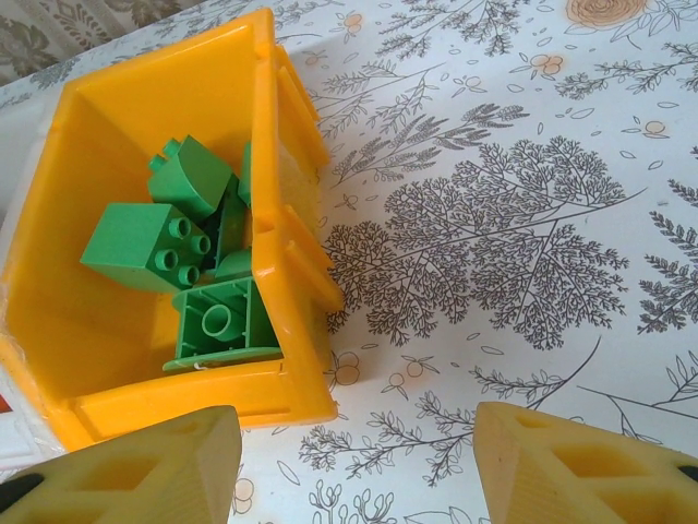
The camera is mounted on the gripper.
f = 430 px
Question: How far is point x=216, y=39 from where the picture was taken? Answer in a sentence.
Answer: The camera is separated from point x=216, y=39 by 200mm.

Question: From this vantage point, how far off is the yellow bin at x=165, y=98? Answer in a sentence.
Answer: In this image, the depth of the yellow bin at x=165, y=98 is roughly 223mm.

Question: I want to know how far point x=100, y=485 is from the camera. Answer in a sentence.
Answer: The camera is separated from point x=100, y=485 by 67mm.

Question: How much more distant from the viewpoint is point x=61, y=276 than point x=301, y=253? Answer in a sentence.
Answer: Along the optical axis, point x=61, y=276 lies beyond point x=301, y=253 by 37mm.

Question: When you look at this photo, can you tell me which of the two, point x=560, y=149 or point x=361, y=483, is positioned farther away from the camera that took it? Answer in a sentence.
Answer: Of point x=560, y=149 and point x=361, y=483, the camera is farther from point x=560, y=149.

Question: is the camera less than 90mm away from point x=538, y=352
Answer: no

